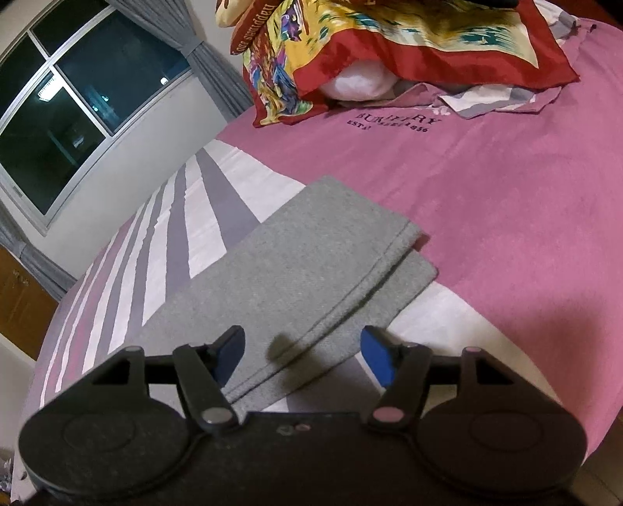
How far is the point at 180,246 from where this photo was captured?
41.7cm

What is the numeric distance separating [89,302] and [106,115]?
1.603 meters

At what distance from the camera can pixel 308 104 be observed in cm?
50.3

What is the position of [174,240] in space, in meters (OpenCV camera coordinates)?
(-0.218, -0.041, 0.458)

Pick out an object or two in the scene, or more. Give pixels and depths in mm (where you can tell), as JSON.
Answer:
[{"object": "patterned blanket", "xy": [388, 42], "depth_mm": 291}, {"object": "window", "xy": [73, 113]}]

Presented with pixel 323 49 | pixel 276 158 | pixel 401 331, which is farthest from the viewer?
pixel 276 158

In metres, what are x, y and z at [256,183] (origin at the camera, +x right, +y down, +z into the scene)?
(-0.065, -0.121, 0.411)

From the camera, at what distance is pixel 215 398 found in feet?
0.203

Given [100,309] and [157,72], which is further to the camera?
[157,72]

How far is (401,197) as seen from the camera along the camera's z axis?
8.60 inches

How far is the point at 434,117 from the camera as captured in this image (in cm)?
27.7

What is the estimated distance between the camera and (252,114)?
0.983 meters

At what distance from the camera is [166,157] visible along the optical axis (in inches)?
68.43

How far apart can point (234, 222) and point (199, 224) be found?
0.109 metres

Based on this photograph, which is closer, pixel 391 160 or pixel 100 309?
pixel 391 160

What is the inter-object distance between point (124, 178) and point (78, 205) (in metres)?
0.420

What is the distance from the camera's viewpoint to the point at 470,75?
241 mm

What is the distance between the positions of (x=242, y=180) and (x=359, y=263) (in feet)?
1.101
